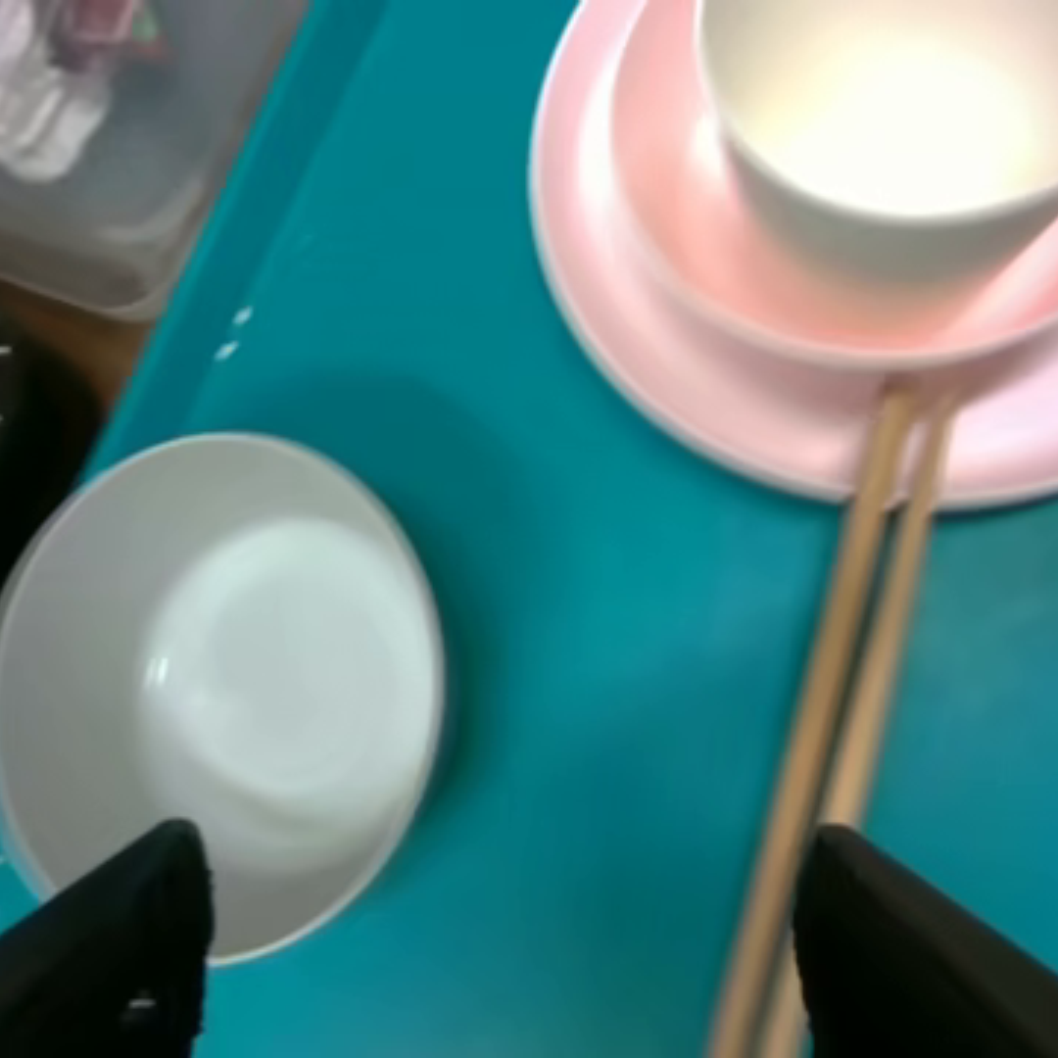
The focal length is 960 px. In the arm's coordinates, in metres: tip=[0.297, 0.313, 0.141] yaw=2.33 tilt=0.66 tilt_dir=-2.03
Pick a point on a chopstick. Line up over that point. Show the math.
Chopstick: at (850, 780)
Going straight down, the gripper lands at: (655, 775)
Gap right in the image ≈ 0.043 m
Gap up in the image ≈ 0.002 m
Image right, in the arm's axes = (cos(yaw), sin(yaw)) = (cos(2.33), sin(2.33)) = (-0.688, 0.725)
Image up, in the arm's axes = (-sin(yaw), cos(yaw)) = (-0.725, -0.688)
Move = gap right × image right + gap up × image up = 0.043 × (-0.688, 0.725) + 0.002 × (-0.725, -0.688) = (-0.031, 0.030) m
New position = tip + move = (0.297, 0.313) + (-0.031, 0.030) = (0.266, 0.343) m
Distance to move = √((-0.031)² + 0.030²) = 0.043 m
Already lined up (within 0.02 m)? 0.043 ≥ 0.02, so no
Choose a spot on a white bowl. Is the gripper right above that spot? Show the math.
White bowl: at (218, 645)
Going straight down, the gripper lands at: (655, 775)
Gap right in the image ≈ -0.121 m
Gap up in the image ≈ 0.032 m
Image right, in the arm's axes = (cos(yaw), sin(yaw)) = (cos(2.33), sin(2.33)) = (-0.688, 0.725)
Image up, in the arm's axes = (-sin(yaw), cos(yaw)) = (-0.725, -0.688)
Move = gap right × image right + gap up × image up = -0.121 × (-0.688, 0.725) + 0.032 × (-0.725, -0.688) = (0.060, -0.110) m
New position = tip + move = (0.297, 0.313) + (0.060, -0.110) = (0.357, 0.203) m
Distance to move = √(0.060² + (-0.110)²) = 0.125 m
Lined up (within 0.02 m)? 0.125 ≥ 0.02, so no
